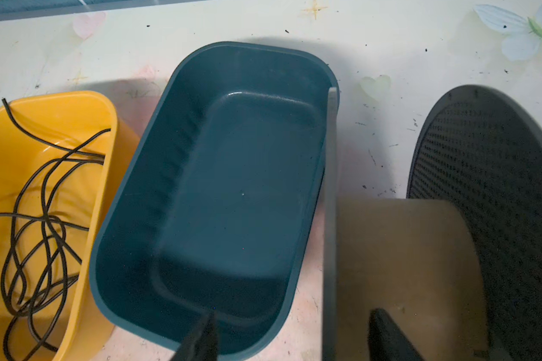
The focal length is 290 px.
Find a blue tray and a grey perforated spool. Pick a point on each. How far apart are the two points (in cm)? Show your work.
Blue tray: pixel (204, 234), depth ~ 28.7 cm
Grey perforated spool: pixel (486, 163), depth ~ 11.6 cm
Gap across the image ~ 17.7 cm
Depth gap = 28.7 - 11.6 = 17.1 cm
Distance = sqrt(gap across the image**2 + depth gap**2) = sqrt(17.7**2 + 17.1**2) = 24.6 cm
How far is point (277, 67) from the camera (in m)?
0.291
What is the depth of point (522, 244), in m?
0.093
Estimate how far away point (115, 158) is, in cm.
26.4
